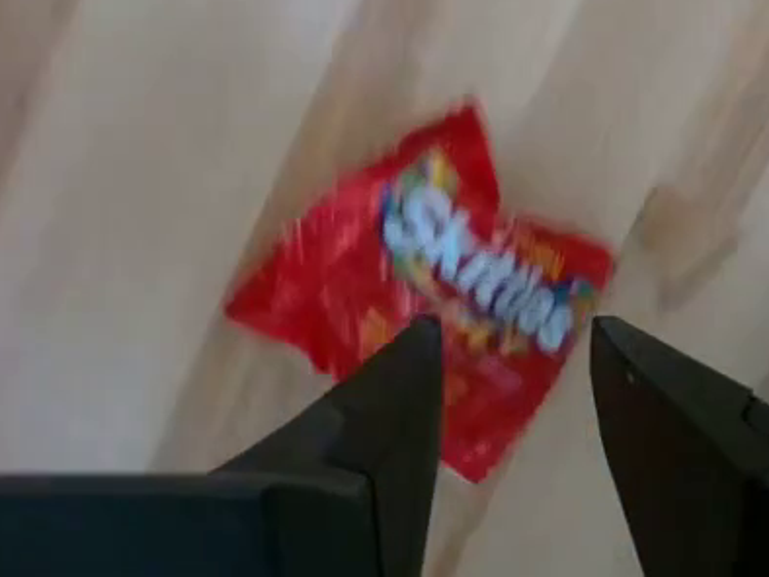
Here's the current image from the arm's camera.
How far the fingers are from the red packet in m?
0.038 m.

